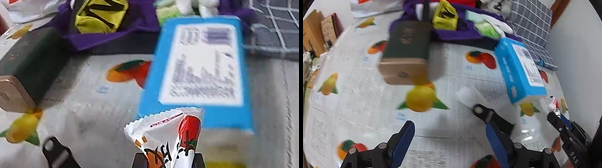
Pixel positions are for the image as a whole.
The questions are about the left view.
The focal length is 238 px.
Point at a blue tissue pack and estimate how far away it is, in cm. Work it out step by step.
Location: (202, 73)
Endpoints: (144, 89), (248, 89)
Span in the image = 248 - 144 = 104 px
Real span ≈ 8.5 cm
Distance = focal length × real span / span in the image = 238 × 8.5 / 104 = 19.5 cm
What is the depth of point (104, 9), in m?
0.374
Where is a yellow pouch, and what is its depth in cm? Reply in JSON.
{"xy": [102, 12], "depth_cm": 37.1}
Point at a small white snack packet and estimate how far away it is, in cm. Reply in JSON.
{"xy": [168, 146], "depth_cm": 11.5}
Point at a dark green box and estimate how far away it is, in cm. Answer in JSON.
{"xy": [29, 69], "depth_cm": 27.0}
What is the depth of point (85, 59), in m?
0.350
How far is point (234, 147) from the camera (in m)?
0.178
